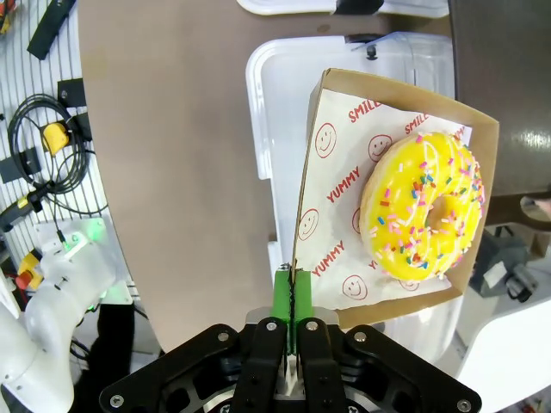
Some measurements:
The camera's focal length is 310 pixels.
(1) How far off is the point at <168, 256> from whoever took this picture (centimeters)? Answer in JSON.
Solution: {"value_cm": 49.7}
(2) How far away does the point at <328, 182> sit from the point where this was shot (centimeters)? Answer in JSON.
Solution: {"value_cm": 16.5}
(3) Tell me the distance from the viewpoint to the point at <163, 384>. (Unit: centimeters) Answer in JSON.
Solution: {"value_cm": 8.1}
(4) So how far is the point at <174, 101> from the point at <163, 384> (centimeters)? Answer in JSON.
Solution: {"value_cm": 39.4}
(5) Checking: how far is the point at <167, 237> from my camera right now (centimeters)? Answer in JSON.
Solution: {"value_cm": 48.3}
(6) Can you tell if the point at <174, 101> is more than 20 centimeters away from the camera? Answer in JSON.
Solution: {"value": true}
